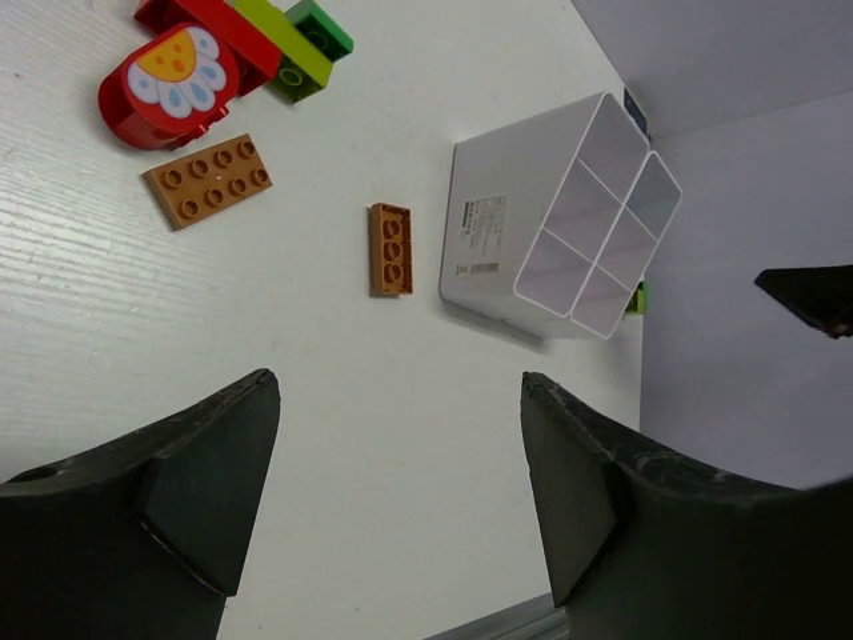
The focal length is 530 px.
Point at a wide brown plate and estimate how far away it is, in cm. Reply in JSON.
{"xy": [209, 180], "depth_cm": 27.5}
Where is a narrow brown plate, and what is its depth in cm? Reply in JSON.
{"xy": [391, 250], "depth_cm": 37.4}
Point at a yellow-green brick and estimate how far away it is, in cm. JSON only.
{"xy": [273, 34], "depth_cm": 28.0}
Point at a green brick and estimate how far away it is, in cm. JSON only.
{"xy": [320, 27], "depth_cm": 29.3}
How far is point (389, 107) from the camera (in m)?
0.394
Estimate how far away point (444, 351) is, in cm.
43.5
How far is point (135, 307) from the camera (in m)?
0.254
